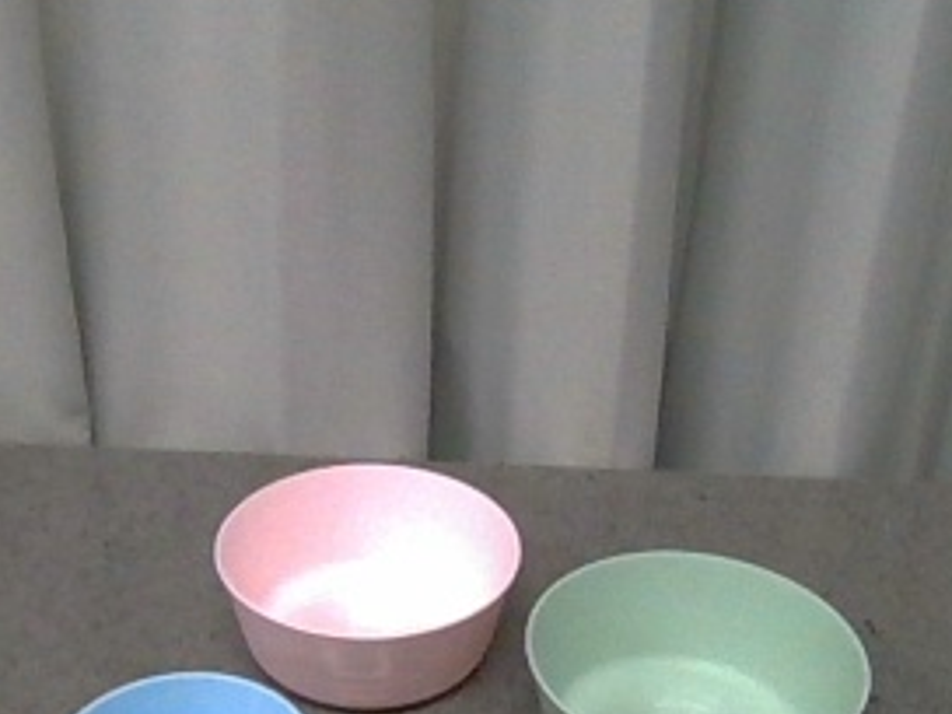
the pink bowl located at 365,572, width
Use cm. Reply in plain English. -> roughly 11.4 cm
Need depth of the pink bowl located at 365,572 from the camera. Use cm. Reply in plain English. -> Around 61.0 cm.
